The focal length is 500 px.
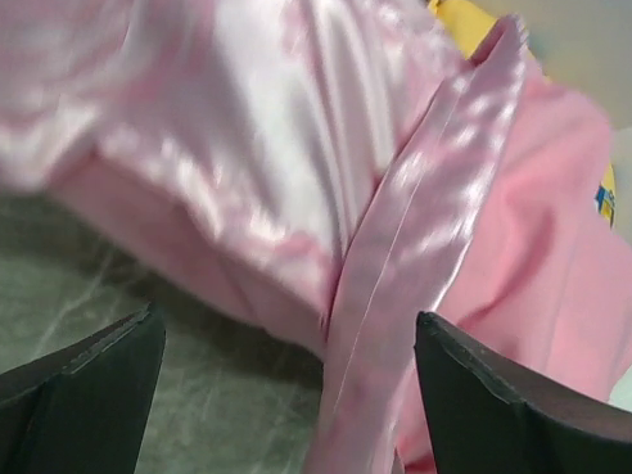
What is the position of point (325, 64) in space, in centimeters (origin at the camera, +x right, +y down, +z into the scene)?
(0.4, -7.4, 21.9)

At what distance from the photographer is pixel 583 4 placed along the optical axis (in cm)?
66.8

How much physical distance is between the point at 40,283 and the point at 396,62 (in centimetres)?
27.0

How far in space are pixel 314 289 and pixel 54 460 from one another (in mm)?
138

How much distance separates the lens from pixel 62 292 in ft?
1.13

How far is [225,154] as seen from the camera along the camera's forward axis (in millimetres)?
209

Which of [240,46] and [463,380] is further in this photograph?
[240,46]

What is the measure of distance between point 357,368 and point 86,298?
236 mm

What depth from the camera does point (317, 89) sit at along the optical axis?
0.22m

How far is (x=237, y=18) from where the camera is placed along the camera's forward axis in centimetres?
20.8

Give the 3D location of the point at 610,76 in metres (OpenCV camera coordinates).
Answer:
(0.457, -0.249, 0.789)

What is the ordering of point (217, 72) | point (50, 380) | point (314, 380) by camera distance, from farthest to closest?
point (314, 380)
point (217, 72)
point (50, 380)

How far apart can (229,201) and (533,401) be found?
152 mm

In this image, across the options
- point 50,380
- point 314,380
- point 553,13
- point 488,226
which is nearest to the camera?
point 50,380

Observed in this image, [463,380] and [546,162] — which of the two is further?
[546,162]

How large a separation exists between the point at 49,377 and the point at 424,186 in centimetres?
16.7

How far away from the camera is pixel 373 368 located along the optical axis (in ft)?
0.66

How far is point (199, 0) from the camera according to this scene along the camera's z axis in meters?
0.21

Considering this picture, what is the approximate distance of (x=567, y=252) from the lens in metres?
0.25

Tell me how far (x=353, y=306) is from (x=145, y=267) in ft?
0.76

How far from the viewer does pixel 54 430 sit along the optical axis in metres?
0.09

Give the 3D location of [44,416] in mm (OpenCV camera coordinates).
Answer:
(-46, 30, 82)

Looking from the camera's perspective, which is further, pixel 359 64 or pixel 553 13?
pixel 553 13
